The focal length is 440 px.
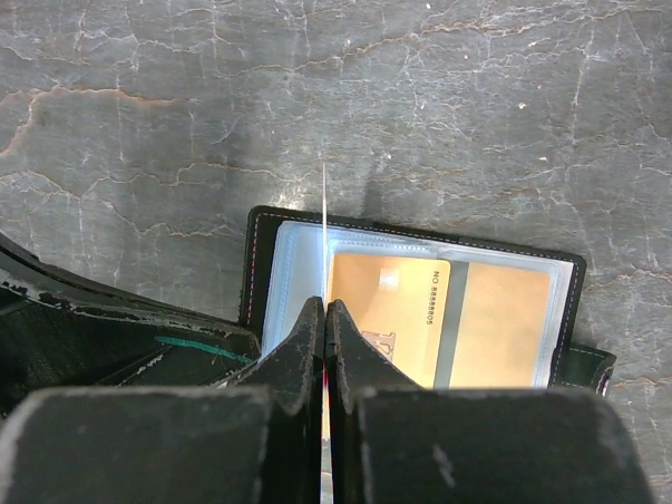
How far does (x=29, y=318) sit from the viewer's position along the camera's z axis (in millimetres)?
118

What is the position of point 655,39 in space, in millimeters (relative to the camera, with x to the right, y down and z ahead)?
(139, -92, 192)

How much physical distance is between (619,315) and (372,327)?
0.374ft

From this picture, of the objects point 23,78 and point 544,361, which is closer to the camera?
point 544,361

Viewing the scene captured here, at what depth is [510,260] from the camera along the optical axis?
0.661ft

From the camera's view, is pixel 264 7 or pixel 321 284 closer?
pixel 321 284

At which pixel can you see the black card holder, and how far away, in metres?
(414, 233), 0.206 metres

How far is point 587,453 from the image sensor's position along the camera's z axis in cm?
3.1

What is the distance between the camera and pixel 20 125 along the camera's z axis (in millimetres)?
233

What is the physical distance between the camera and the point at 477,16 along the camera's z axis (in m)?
0.200

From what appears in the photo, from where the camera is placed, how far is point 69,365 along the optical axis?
5.07 inches

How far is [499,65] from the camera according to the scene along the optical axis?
200 millimetres

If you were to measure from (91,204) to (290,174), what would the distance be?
110 mm

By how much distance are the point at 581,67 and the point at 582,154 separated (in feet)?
0.126

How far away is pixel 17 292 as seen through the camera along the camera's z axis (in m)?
0.113

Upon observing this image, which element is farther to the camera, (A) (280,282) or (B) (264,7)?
(B) (264,7)

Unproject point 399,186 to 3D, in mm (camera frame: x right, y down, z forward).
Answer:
(30, -31, 210)

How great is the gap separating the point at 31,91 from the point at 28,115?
0.041ft
